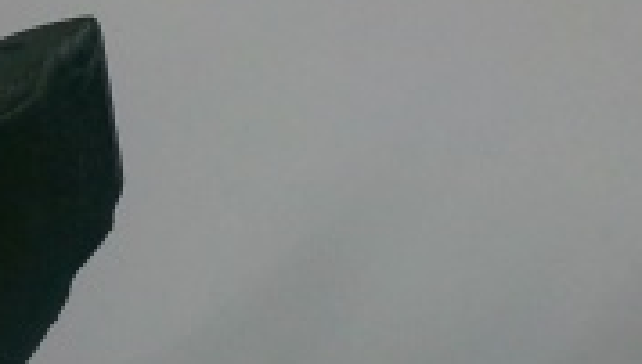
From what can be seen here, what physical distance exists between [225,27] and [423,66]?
0.077 m

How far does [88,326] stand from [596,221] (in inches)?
5.02

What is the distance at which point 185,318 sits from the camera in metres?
0.197

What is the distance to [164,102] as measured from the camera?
257 mm

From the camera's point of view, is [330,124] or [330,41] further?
[330,41]

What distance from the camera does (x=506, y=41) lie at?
25.1cm

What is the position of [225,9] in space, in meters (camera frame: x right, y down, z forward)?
(-0.035, -0.064, 0.290)

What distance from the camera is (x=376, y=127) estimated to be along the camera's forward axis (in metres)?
0.232

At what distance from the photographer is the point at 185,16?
29.1 centimetres

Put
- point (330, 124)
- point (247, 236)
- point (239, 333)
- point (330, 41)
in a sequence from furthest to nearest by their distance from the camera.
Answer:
point (330, 41)
point (330, 124)
point (247, 236)
point (239, 333)

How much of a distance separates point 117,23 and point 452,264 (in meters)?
0.167

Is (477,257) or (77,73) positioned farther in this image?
(477,257)

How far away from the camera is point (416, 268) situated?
195 mm

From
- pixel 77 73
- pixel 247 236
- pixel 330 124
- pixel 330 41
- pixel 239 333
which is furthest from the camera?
pixel 330 41

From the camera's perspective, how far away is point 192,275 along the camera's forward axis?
0.206 metres

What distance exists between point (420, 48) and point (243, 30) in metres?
0.065

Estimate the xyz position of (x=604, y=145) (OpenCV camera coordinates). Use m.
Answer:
(0.079, -0.010, 0.212)

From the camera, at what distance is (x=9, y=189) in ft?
0.255

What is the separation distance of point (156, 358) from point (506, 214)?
0.300ft

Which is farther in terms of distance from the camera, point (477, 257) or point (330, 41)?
point (330, 41)

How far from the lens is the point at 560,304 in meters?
0.180

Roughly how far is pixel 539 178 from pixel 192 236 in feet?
0.307

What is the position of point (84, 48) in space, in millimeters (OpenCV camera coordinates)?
(-26, -15, 89)
